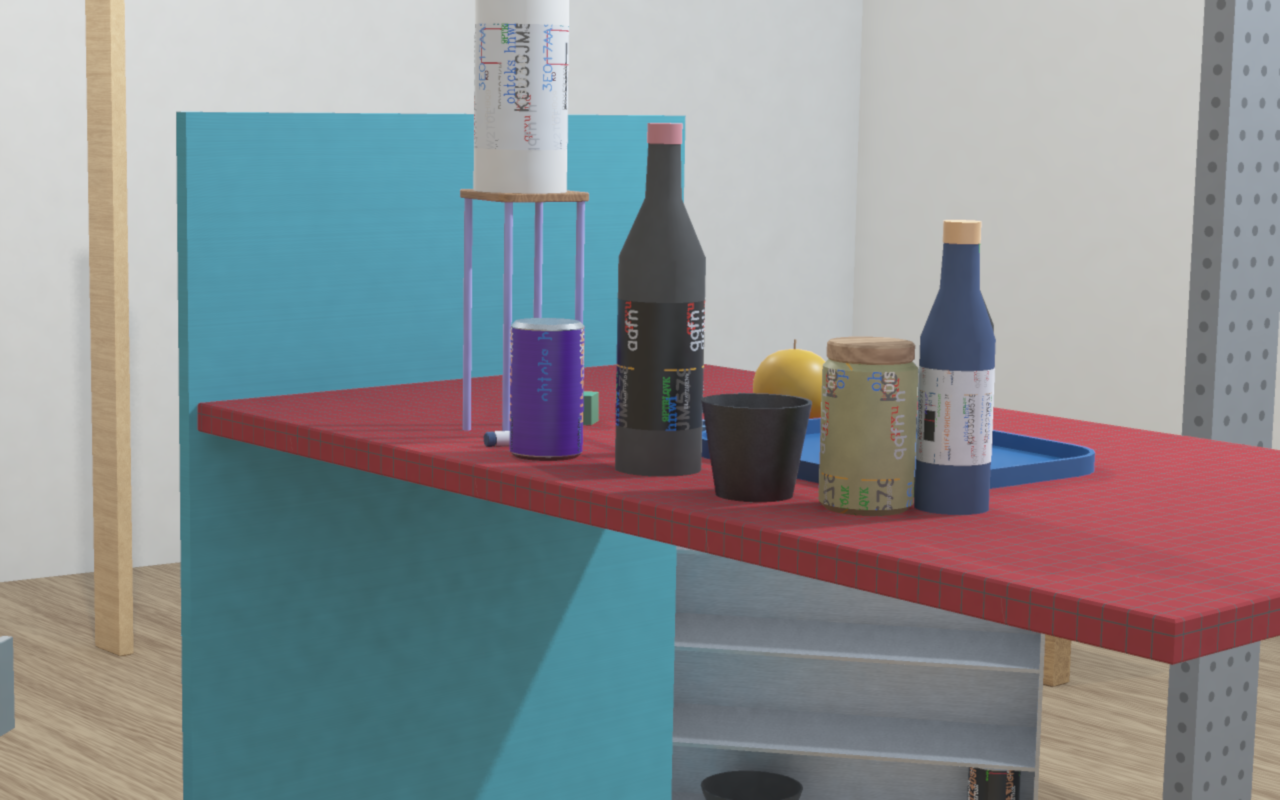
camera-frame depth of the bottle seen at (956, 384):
1.8 m
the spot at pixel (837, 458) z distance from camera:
1.8 m
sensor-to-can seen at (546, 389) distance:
2.0 m
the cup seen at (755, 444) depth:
1.8 m
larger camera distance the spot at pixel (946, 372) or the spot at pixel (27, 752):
The spot at pixel (27, 752)
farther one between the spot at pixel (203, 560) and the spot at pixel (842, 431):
The spot at pixel (203, 560)
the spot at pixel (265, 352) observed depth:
2.3 m
